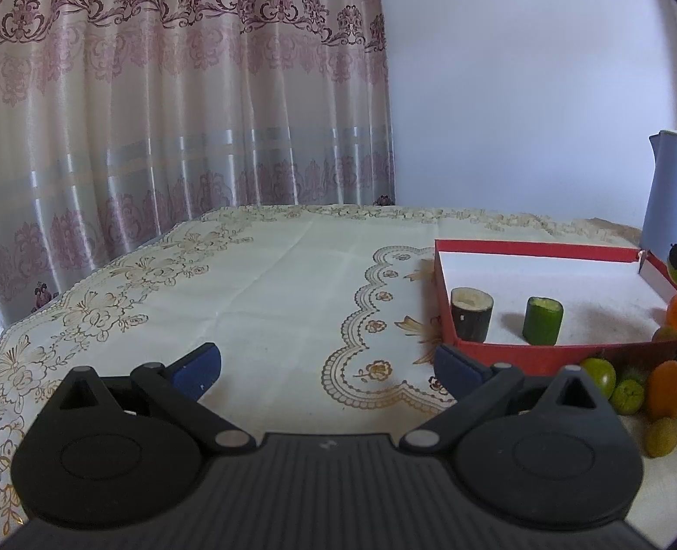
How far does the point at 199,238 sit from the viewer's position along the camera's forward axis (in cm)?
51.9

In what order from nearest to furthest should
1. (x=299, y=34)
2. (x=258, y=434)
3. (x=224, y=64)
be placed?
(x=258, y=434)
(x=224, y=64)
(x=299, y=34)

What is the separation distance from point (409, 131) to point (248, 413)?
1252 millimetres

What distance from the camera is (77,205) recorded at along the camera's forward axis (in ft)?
1.63

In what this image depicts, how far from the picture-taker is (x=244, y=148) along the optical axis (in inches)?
32.89

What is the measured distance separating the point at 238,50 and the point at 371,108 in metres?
0.63

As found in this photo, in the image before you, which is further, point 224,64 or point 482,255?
point 224,64

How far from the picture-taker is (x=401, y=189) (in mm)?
1316

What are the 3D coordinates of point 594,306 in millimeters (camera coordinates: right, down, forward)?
(266, 34, 259)

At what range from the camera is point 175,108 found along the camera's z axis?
0.68 metres

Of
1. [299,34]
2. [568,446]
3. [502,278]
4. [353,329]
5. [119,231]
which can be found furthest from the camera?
[299,34]

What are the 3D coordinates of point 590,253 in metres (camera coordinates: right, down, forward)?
(0.316, -0.025, 0.316)

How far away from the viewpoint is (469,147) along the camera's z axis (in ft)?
3.51

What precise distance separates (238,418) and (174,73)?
0.84m

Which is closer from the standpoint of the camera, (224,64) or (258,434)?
(258,434)

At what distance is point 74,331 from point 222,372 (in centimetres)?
20.0

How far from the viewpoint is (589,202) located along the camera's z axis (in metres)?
0.85

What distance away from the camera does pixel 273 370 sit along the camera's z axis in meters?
0.23

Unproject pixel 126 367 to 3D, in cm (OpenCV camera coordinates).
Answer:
(-17.4, 7.8, 21.8)

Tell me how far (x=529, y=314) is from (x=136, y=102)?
2.618 feet

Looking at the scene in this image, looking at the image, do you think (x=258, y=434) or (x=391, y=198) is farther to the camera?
(x=391, y=198)

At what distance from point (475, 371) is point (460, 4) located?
1320 millimetres

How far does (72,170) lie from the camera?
469 mm
